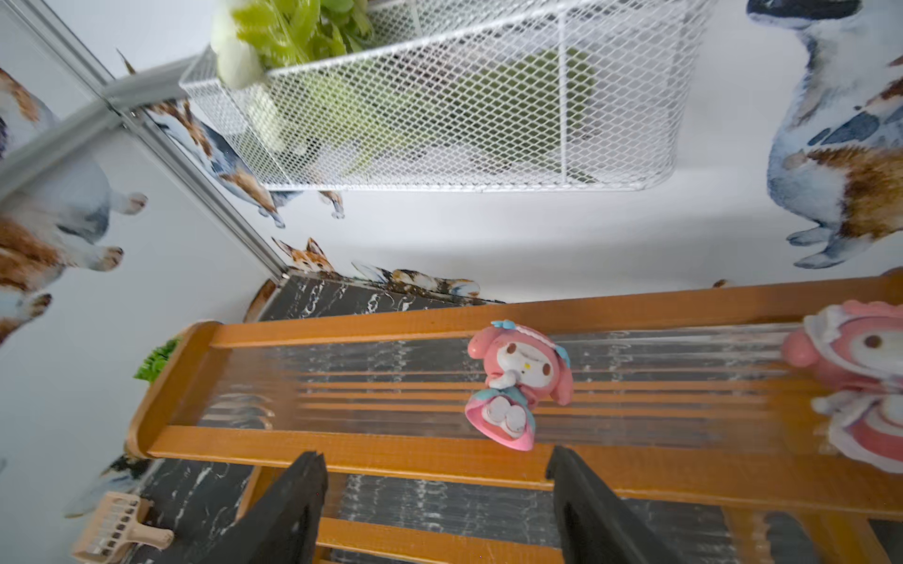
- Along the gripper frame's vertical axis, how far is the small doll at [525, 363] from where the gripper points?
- 2.0 centimeters down
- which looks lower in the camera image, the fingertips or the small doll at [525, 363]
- the fingertips
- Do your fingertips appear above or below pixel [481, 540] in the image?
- above
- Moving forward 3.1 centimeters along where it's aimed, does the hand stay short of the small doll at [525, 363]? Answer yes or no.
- yes
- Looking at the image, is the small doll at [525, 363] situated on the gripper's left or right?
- right
